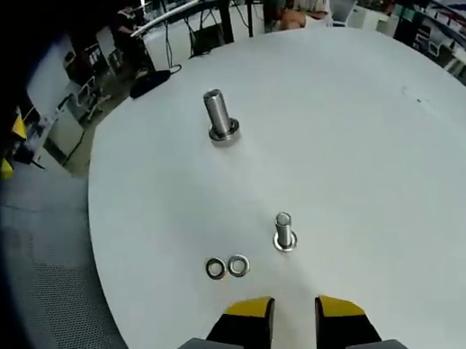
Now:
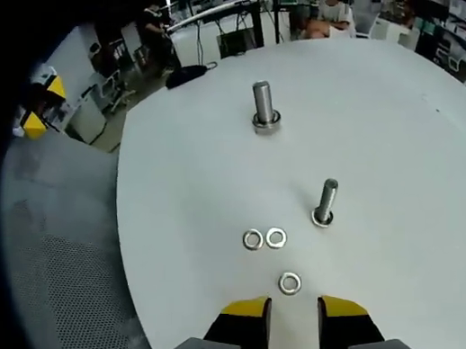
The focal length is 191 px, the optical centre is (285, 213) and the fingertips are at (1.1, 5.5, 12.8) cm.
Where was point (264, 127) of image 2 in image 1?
[221, 139]
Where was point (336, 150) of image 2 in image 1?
[303, 158]
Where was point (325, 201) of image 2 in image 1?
[282, 234]
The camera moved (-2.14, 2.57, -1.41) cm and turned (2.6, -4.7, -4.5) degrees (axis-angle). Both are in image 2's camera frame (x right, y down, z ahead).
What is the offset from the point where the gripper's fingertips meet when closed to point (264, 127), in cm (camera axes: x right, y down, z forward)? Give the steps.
Match in image 1: (221, 139)
Lens distortion: too large to triangulate
Depth by eye ≈ 20.9 cm
Right of the camera ≈ -2.5 cm
Down from the camera ≈ -10.2 cm
Offset = (right, down, depth) − fingertips = (-2.5, -10.2, 20.9) − (1.1, 5.5, 12.8) = (-3.6, -15.7, 8.1) cm
Between the fingers? no
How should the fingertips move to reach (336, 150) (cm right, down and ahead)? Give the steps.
Match in image 1: (303, 158)
Lens distortion: too large to triangulate
Depth by eye ≈ 20.5 cm
Right of the camera ≈ 5.9 cm
Down from the camera ≈ -7.2 cm
Offset = (right, down, depth) − fingertips = (5.9, -7.2, 20.5) − (1.1, 5.5, 12.8) = (4.8, -12.7, 7.7) cm
Between the fingers? no
